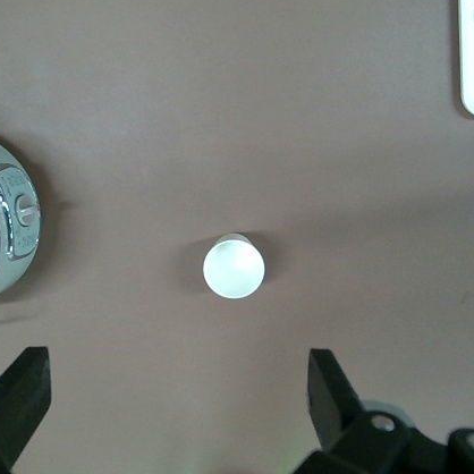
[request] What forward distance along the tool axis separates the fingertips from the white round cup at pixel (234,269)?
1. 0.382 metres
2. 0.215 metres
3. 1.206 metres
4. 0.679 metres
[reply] 1. 0.382 metres
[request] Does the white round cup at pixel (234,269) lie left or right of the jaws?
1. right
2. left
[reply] 1. right
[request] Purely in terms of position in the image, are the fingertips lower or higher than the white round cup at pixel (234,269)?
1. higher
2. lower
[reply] 2. lower
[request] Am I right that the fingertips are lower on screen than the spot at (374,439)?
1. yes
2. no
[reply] 2. no
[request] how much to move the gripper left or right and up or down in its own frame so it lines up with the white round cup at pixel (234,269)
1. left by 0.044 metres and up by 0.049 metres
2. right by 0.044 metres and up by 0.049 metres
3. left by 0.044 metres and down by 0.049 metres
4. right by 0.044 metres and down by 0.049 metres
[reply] 4. right by 0.044 metres and down by 0.049 metres
